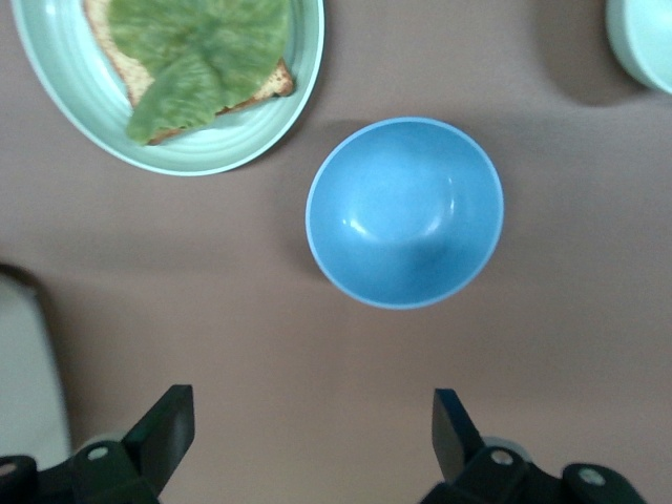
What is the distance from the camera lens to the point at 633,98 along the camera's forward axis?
0.988 feet

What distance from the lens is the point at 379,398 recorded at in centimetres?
39.9

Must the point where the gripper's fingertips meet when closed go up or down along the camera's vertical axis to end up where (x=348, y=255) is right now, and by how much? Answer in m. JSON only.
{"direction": "up", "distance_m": 0.063}

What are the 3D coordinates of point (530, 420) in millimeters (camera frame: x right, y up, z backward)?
(192, -165, -406)

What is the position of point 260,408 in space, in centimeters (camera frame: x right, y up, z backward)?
(-7.8, -15.3, -40.6)

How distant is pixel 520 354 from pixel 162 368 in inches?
13.41

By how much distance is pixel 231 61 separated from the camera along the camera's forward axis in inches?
10.44

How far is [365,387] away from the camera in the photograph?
395mm

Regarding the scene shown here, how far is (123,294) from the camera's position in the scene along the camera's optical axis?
14.29 inches

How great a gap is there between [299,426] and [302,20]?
14.26 inches

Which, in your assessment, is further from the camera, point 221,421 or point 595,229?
point 221,421

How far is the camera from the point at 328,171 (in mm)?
274

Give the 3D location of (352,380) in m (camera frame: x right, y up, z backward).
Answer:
(0.012, -0.120, -0.392)

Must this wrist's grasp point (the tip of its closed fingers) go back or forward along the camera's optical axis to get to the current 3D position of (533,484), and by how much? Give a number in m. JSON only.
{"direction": "back", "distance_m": 0.065}

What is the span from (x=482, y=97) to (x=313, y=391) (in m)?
0.299

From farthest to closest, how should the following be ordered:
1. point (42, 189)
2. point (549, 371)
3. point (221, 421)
point (221, 421)
point (549, 371)
point (42, 189)

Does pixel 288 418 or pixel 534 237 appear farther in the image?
pixel 288 418

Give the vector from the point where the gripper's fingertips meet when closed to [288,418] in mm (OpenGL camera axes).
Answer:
(-41, -101, -245)

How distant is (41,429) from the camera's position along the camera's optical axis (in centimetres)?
36.0

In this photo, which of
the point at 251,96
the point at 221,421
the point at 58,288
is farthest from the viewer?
the point at 221,421

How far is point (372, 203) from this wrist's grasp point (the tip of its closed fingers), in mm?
194

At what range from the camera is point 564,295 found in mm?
358

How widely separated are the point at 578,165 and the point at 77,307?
44.6 centimetres

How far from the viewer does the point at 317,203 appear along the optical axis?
0.932 feet

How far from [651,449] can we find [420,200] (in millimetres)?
368

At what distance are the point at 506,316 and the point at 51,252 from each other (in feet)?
1.325

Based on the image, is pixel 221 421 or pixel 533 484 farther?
pixel 221 421
